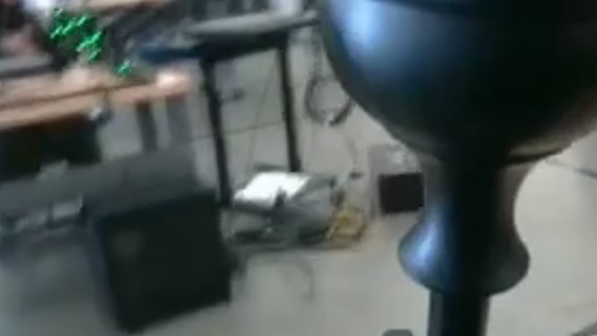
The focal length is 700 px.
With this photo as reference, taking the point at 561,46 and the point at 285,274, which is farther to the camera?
the point at 285,274

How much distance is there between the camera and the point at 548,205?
107.26 inches

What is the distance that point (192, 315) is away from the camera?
256.4 centimetres

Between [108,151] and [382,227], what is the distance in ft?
4.056

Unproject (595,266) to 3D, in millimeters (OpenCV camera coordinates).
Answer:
(1009, 329, 2262)

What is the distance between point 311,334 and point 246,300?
0.387m

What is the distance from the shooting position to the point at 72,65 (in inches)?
109.52

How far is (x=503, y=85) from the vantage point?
62mm

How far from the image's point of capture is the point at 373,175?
3.268 m

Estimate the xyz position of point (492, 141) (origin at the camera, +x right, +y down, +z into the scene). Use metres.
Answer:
(0.019, -0.003, 0.066)

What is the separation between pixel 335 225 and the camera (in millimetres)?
2984

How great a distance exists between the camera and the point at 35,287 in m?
3.045

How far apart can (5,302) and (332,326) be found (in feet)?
4.895

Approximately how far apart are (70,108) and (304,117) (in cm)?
185.3

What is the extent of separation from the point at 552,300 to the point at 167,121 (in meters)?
1.685

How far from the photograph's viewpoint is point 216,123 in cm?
338.1

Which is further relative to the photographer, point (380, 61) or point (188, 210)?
point (188, 210)

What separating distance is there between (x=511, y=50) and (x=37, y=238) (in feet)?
10.340

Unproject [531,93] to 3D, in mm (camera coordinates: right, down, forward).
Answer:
(21, -7, 62)

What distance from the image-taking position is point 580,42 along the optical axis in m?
0.060
